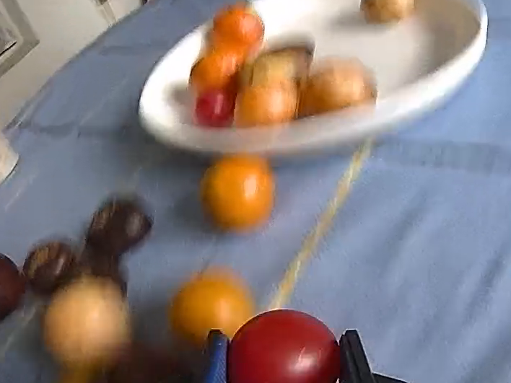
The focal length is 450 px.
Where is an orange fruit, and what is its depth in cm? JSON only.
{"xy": [239, 184], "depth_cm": 21.2}
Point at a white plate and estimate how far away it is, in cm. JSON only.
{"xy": [420, 60], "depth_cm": 28.8}
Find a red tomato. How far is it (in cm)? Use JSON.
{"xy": [284, 363], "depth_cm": 11.0}
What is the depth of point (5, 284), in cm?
18.1
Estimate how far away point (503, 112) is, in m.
0.234
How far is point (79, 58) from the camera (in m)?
0.573
